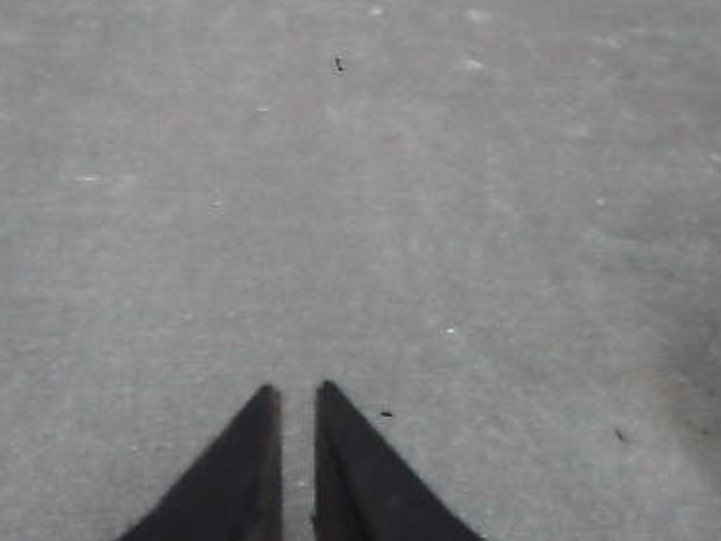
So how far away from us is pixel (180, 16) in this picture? 19.3 inches
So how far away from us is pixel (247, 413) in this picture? 4.4 inches
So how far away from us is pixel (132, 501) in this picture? 9.4 inches
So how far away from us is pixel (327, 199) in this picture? 14.2 inches
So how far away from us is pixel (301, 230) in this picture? 13.5 inches
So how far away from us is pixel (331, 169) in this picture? 15.0 inches
